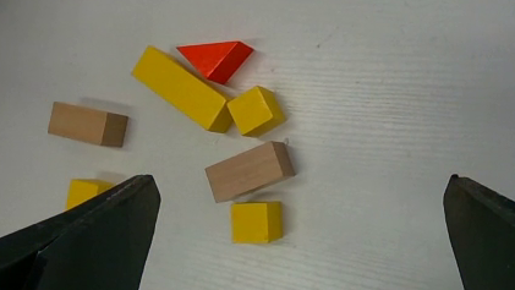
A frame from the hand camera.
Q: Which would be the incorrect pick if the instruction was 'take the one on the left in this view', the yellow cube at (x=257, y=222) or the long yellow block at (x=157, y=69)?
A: The yellow cube.
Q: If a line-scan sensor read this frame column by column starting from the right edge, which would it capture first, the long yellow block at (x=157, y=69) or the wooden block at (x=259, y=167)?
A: The wooden block.
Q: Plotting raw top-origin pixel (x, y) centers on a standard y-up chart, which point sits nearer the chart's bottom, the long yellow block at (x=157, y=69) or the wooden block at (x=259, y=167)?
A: The long yellow block.
